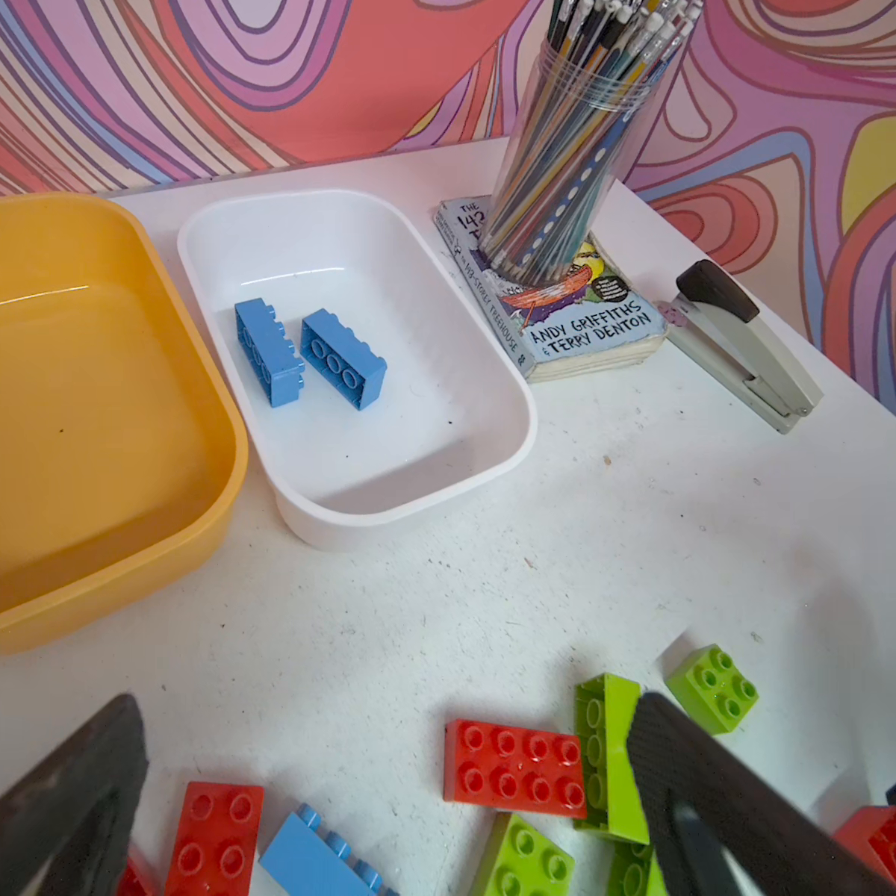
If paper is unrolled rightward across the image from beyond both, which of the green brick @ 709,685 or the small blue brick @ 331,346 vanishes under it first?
The small blue brick.
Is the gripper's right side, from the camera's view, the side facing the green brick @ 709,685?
Yes.
